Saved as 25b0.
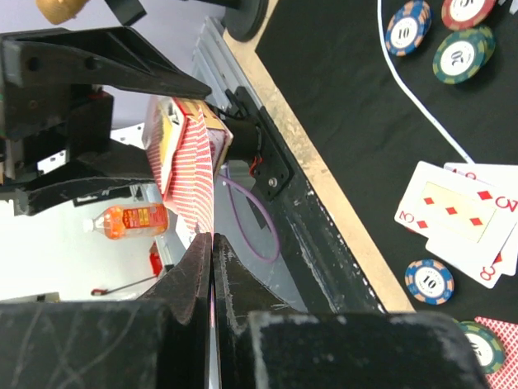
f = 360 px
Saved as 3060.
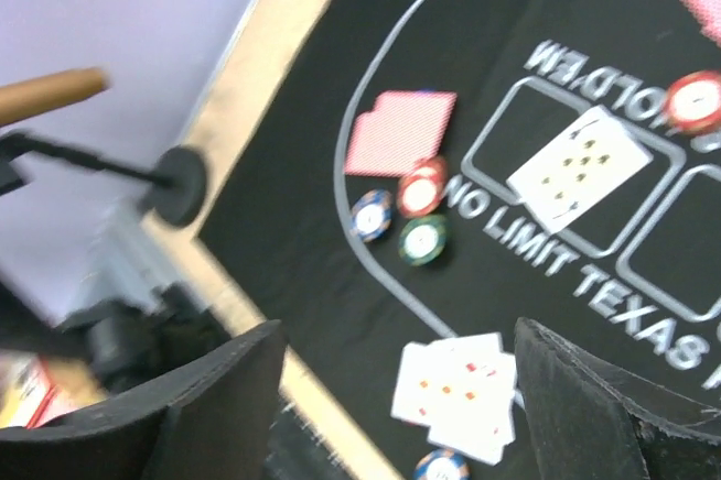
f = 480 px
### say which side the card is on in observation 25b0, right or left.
right

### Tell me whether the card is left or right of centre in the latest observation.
right

